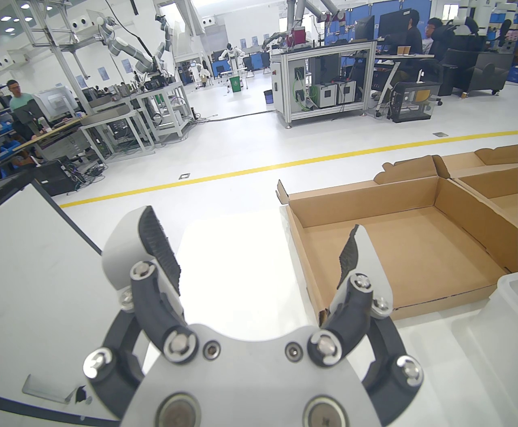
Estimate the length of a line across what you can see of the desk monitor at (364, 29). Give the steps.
True size: about 26.9 cm
Endpoints: (364, 17), (364, 39)
Apparent size = 39 - 17 = 22 px
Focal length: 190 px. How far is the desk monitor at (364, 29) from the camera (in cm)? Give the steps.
Depth = focal length * true size / apparent size = 190 * 26.9 / 22 = 232.3 cm
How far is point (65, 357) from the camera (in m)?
0.38
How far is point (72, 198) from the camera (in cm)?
241.5
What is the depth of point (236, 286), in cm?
34.3
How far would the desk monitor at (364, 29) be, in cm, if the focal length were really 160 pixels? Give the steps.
Depth = focal length * true size / apparent size = 160 * 26.9 / 22 = 195.6 cm
